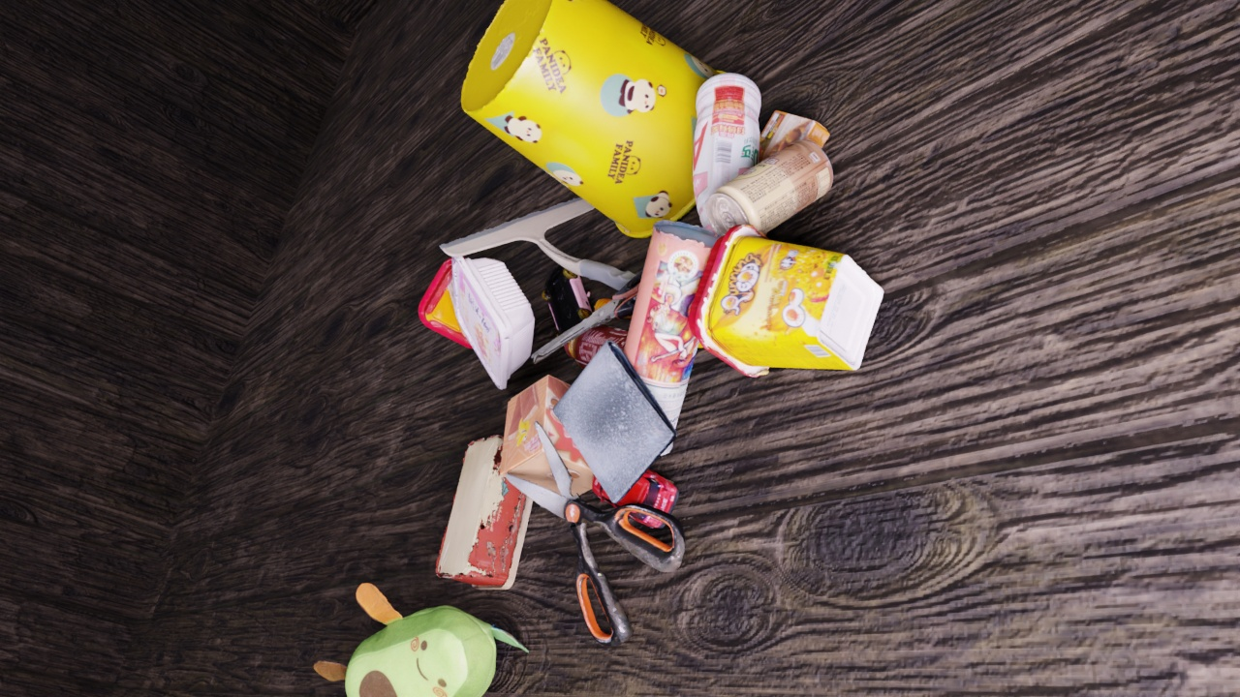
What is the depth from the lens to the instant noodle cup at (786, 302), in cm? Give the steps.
Edges: (698, 286), (871, 335)
Real size across the view: about 15.2 cm
Apparent size = sqrt((871 - 698)^2 + (335 - 286)^2) = 180 px
Focal length: about 890 px
Depth = focal length * real size / apparent size = 890 * 15.2 / 180 = 75.2 cm
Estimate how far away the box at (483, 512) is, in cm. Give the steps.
Edges: (498, 435), (462, 582)
Real size across the view: about 17.8 cm
Apparent size = sqrt((498 - 462)^2 + (582 - 435)^2) = 151 px
Depth = focal length * real size / apparent size = 890 * 17.8 / 151 = 104.9 cm
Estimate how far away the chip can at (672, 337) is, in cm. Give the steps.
Edges: (710, 231), (669, 419)
Real size across the view: about 18.1 cm
Apparent size = sqrt((710 - 669)^2 + (419 - 231)^2) = 192 px
Depth = focal length * real size / apparent size = 890 * 18.1 / 192 = 83.9 cm
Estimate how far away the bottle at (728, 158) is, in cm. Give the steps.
Edges: (716, 75), (712, 228)
Real size across the view: about 15.4 cm
Apparent size = sqrt((716 - 712)^2 + (228 - 75)^2) = 153 px
Depth = focal length * real size / apparent size = 890 * 15.4 / 153 = 89.6 cm
